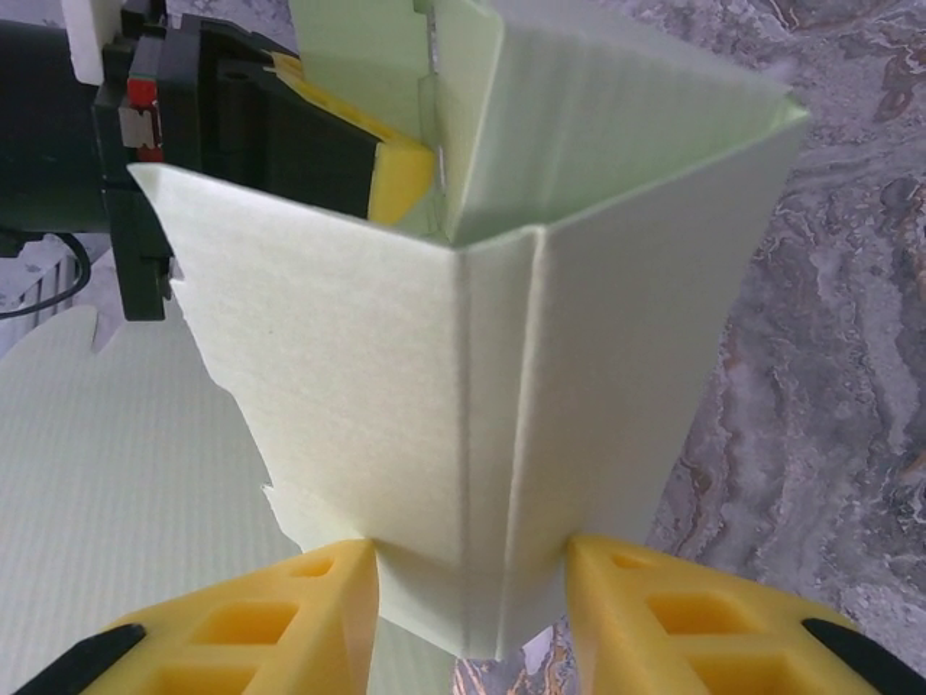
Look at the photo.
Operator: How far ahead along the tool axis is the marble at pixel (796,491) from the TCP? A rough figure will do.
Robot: 9 cm.
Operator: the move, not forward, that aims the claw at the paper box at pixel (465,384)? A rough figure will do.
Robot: 0 cm left, 4 cm up.
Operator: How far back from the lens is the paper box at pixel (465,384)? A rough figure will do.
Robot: 7 cm.
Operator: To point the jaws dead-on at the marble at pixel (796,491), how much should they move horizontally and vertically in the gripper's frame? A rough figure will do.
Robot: 12 cm right, 6 cm down.
